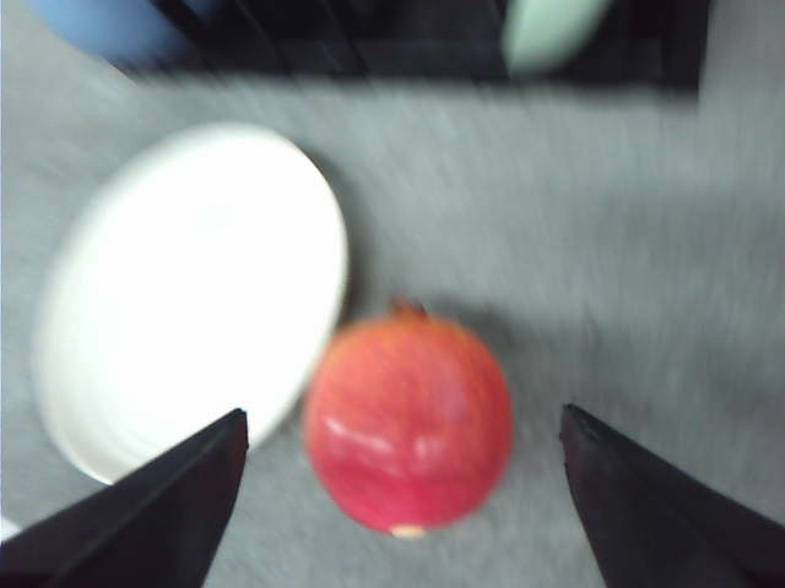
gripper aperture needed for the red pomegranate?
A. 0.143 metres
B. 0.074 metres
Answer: B. 0.074 metres
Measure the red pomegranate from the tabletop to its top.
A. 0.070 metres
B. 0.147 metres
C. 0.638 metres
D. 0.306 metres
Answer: A. 0.070 metres
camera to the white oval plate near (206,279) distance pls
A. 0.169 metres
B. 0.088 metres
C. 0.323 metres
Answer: C. 0.323 metres
